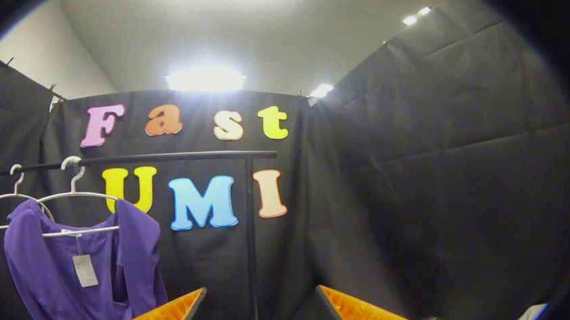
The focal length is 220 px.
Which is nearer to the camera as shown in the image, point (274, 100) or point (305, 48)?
point (274, 100)

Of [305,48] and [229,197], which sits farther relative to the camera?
[305,48]

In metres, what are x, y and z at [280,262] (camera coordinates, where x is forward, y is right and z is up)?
(1.093, -0.015, -0.656)

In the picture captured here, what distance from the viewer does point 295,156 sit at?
1.41m

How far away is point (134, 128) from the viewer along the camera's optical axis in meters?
1.09

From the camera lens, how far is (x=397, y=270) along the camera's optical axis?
631 millimetres

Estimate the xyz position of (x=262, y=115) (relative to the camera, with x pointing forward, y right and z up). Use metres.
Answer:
(1.454, -0.146, 0.348)

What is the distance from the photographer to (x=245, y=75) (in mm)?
3354

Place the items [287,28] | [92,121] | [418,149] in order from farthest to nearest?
[287,28] → [92,121] → [418,149]

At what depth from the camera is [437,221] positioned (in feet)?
1.74

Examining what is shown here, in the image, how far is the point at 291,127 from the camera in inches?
58.98

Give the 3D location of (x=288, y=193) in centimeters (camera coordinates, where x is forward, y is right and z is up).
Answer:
(126.9, 2.2, -22.4)

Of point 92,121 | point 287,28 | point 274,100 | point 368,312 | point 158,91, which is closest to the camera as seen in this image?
point 368,312

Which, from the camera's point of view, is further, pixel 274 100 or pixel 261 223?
pixel 274 100

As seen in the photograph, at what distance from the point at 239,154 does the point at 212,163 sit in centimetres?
80.4

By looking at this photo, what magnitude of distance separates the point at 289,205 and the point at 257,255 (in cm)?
37.7

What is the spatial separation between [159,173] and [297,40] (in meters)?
2.66

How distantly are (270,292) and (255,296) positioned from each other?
79.4 cm

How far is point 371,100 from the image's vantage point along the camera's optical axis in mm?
898

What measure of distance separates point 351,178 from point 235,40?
2.62 metres

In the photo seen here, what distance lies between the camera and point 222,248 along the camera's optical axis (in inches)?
38.96

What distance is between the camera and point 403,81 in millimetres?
707

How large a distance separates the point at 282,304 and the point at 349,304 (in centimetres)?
129.3
